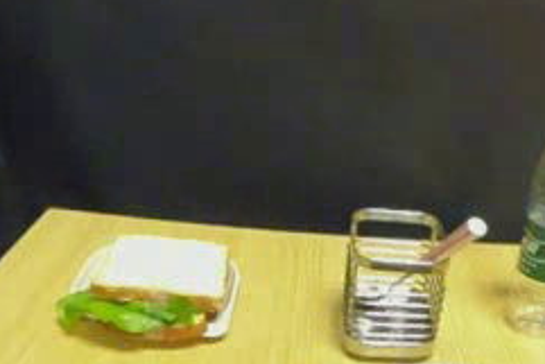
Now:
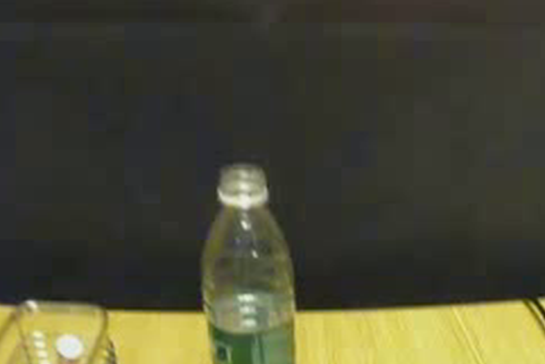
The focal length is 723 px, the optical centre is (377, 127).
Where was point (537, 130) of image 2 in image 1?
out of view
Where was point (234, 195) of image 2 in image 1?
out of view
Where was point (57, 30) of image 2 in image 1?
out of view
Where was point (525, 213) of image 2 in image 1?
out of view
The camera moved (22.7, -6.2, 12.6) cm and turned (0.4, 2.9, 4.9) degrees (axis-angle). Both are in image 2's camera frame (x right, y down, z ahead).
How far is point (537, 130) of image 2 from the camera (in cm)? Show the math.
Same point in image 1: out of view, so can't triangulate
Depth by eye ≈ 75.2 cm
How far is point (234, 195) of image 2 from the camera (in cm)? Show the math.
Same point in image 1: out of view, so can't triangulate
Depth by eye ≈ 46.9 cm
